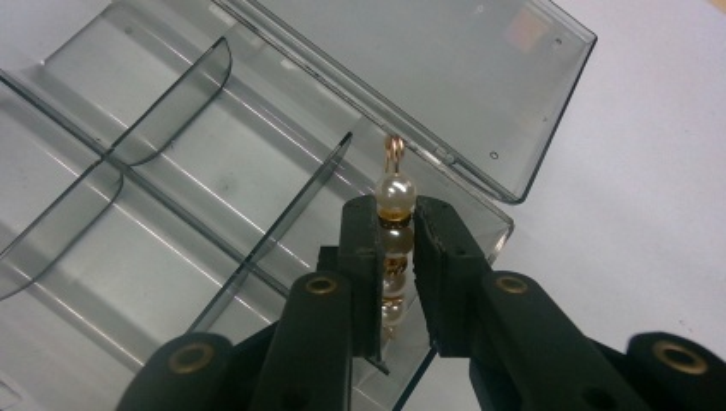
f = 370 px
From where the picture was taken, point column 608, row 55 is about 0.19 metres away.
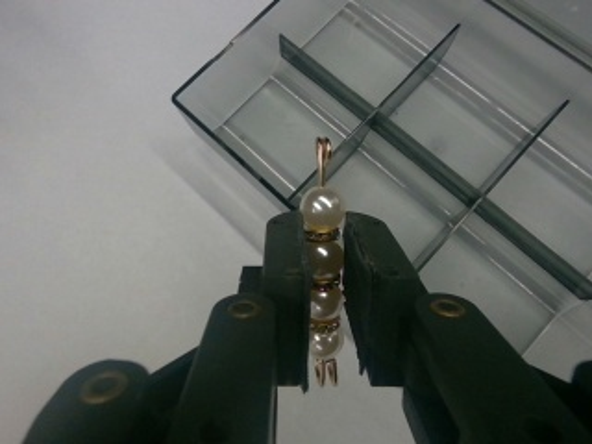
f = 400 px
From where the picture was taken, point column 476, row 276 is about 0.18 metres away.
